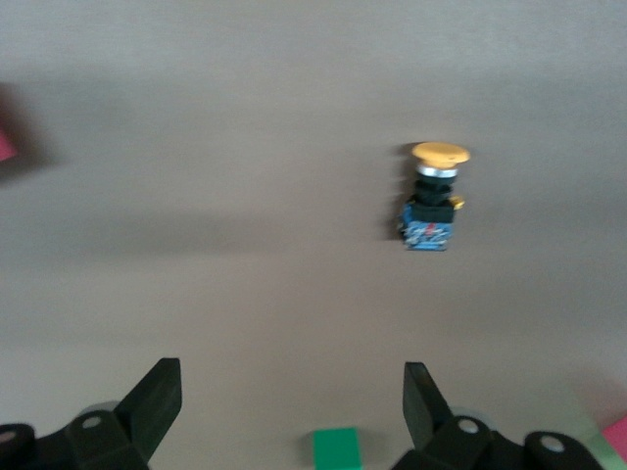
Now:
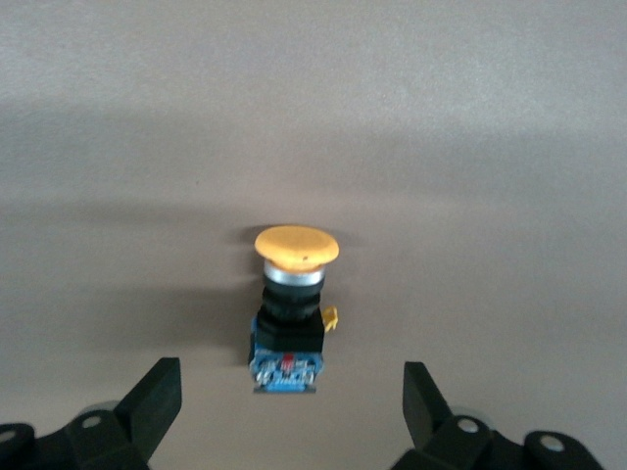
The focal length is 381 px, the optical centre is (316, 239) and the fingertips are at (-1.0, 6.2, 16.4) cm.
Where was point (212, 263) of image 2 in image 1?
[378, 169]
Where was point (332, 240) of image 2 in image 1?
[462, 149]
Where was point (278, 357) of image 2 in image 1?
[424, 226]
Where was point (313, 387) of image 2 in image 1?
[444, 247]
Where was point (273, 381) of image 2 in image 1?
[419, 242]
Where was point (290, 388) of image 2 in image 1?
[430, 247]
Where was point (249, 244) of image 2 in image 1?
[404, 155]
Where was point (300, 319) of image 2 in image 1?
[439, 201]
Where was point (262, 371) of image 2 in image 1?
[412, 236]
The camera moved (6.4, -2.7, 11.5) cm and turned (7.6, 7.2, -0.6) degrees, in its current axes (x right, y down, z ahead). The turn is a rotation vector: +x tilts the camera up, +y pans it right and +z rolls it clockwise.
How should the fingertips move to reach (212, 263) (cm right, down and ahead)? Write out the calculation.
Match in image 1: (378, 169)
Lens distortion: small
Without the rotation = (378, 169) rotated by (-7.6, -7.2, 0.6) degrees = (329, 221)
Shift in x = 329 - 212 = 117 px
Pixels from centre = 329 - 316 = 13 px
Depth = (focal length × move right - pixels from centre × move ahead) / shift = (381 × 6.4 - 13 × 11.5) / 117 = (2438.4 - 149.5) / 117 = 2288.9 / 117 = 19.6 cm
Right of the camera = (x - centre x) × depth / focal length = (212 - 316) × 19.6 / 381 = -5.4 cm
Down from the camera = (y - centre y) × depth / focal length = (263 - 239) × 19.6 / 381 = 1.2 cm
Offset = (right, down, depth) - fingertips = (-5.4, 1.2, 19.6) - (-1.0, 6.2, 16.4) = (-4.4, -5.0, 3.2) cm
Between the fingers? no
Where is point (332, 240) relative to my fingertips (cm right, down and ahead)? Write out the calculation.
Match in image 1: (462, 149)
Lens distortion: small
Without the rotation = (462, 149) rotated by (-7.6, -7.2, 0.6) degrees = (407, 205)
Shift in x = 407 - 332 = 75 px
Pixels from centre = 407 - 316 = 91 px
Depth = (focal length × move right - pixels from centre × move ahead) / shift = (381 × 6.4 - 91 × 11.5) / 75 = (2438.4 - 1046.5) / 75 = 1391.9 / 75 = 18.6 cm
Right of the camera = (x - centre x) × depth / focal length = (332 - 316) × 18.6 / 381 = 0.8 cm
Down from the camera = (y - centre y) × depth / focal length = (240 - 239) × 18.6 / 381 = 0.0 cm
Offset = (right, down, depth) - fingertips = (0.8, 0.0, 18.6) - (-1.0, 6.2, 16.4) = (1.8, -6.2, 2.2) cm
Between the fingers? no
